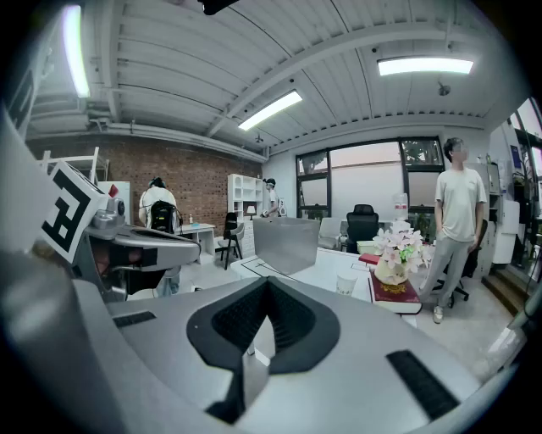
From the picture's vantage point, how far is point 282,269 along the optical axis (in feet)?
1.790

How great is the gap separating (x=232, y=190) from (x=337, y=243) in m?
2.564

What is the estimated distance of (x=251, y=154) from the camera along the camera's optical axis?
3174 mm

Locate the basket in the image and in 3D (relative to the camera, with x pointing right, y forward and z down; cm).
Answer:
(288,242), at (7.2, 52.4, 11.5)

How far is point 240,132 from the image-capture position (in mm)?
2704

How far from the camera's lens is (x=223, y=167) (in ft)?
9.972

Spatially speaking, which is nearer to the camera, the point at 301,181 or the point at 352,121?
the point at 352,121

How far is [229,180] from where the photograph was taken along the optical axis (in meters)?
3.013

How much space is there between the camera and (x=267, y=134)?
9.380ft

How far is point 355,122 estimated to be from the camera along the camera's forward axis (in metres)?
2.046

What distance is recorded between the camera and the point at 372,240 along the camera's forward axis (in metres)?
1.665

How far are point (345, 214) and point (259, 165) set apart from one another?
2869 mm

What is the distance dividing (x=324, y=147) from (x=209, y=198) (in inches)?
121.67

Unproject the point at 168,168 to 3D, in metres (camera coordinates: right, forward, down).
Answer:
(-2.072, 2.112, -0.957)

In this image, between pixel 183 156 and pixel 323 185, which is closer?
pixel 183 156

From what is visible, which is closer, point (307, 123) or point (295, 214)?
point (307, 123)

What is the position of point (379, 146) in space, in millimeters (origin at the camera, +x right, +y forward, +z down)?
(2363, 2085, -1504)

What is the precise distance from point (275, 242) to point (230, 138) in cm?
332.4
